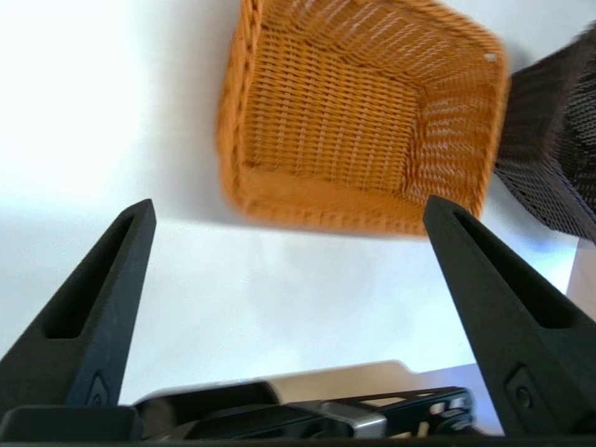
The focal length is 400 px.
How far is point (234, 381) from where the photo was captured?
40.3cm

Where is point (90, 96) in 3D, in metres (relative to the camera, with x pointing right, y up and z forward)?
(-0.153, 0.093, 0.282)

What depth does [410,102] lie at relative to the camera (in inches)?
17.13

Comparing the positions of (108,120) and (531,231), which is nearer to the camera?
(108,120)

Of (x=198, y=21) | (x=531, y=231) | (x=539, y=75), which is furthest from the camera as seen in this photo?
(x=531, y=231)

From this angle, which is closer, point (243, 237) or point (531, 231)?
point (243, 237)

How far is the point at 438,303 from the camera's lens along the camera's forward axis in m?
0.582

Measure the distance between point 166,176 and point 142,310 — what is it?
0.117 metres

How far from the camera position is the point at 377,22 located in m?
0.333

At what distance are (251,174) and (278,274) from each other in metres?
0.121

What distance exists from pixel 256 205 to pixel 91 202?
129mm

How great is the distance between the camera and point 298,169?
1.231ft

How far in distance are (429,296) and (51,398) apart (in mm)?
557

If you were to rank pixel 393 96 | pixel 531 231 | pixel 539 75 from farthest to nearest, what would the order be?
pixel 531 231
pixel 539 75
pixel 393 96

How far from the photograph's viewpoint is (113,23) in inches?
11.14

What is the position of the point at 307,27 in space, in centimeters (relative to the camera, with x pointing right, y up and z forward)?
(0.7, 16.3, 33.5)

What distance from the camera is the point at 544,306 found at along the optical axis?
9.2cm

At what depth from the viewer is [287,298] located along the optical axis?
0.422m

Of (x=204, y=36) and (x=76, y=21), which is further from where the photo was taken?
(x=204, y=36)

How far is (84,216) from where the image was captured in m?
0.294

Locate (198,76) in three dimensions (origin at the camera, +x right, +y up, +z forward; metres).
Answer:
(-0.083, 0.122, 0.326)

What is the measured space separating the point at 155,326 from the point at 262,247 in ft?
0.403

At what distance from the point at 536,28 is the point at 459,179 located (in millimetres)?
319
